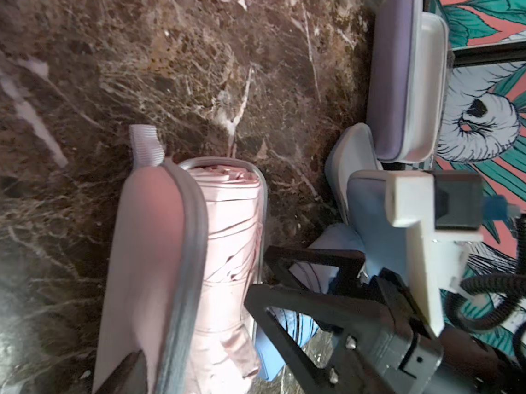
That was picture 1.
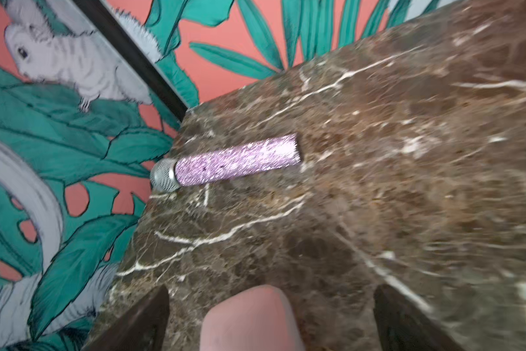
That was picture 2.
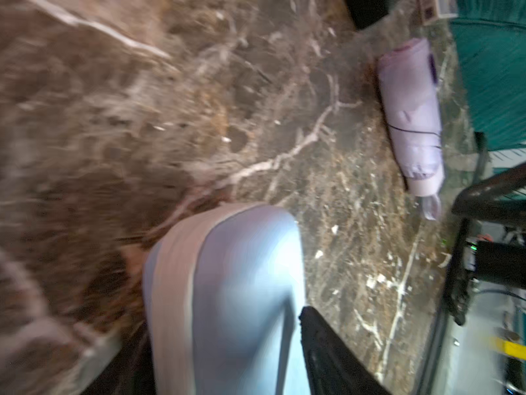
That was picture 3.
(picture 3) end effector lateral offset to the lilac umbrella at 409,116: right 18.5 cm
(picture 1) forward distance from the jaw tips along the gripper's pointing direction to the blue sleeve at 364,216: 19.6 cm
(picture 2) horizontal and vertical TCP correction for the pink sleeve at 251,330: left 1.1 cm; down 7.6 cm
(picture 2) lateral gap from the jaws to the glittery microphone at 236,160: left 4.1 cm
